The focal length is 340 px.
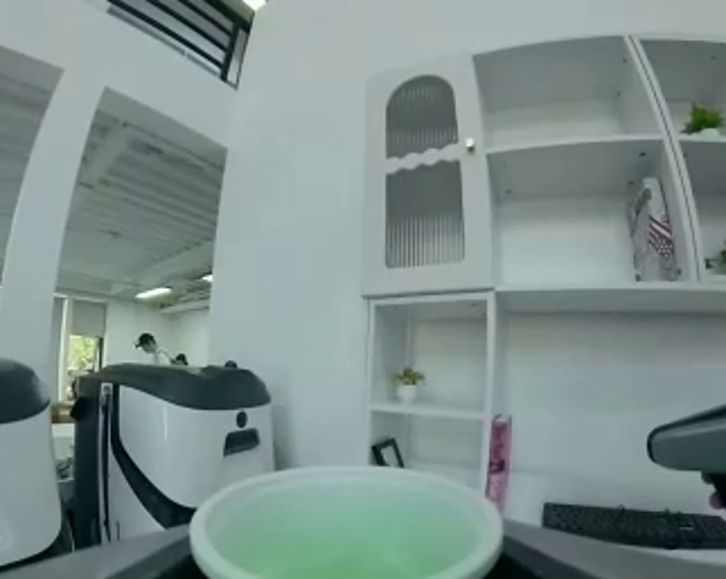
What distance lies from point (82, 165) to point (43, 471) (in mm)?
2383

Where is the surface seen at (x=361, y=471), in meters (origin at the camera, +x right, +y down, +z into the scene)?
(0.000, 0.062, 0.105)

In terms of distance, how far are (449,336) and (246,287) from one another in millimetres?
948

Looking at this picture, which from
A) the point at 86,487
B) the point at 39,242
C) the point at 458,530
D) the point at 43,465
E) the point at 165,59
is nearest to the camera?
the point at 458,530

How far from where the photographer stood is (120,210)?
271.9cm

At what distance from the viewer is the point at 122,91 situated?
4.399 ft

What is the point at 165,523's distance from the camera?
68.1cm

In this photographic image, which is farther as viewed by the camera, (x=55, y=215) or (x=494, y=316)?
(x=55, y=215)

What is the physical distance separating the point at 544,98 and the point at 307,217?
91.1 cm

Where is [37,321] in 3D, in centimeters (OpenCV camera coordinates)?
(-121.8, 6.5, 96.0)

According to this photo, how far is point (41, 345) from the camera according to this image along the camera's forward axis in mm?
958

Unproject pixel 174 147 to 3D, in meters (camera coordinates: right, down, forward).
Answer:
(-1.077, -0.873, 1.811)

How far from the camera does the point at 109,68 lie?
1.278 metres

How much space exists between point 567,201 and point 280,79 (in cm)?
155.9

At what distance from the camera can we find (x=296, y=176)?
1448mm

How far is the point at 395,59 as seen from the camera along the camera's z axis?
1292 millimetres

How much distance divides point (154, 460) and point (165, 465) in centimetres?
3.6

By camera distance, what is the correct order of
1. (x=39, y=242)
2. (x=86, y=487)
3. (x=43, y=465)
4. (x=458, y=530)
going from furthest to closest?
(x=39, y=242) > (x=86, y=487) > (x=43, y=465) > (x=458, y=530)

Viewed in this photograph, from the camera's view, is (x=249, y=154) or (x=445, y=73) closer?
(x=445, y=73)

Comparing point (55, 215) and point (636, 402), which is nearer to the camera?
point (636, 402)

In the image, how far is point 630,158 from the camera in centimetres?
65.5

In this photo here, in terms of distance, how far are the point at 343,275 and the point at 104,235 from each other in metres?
3.377

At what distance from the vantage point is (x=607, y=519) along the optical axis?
22.17 inches
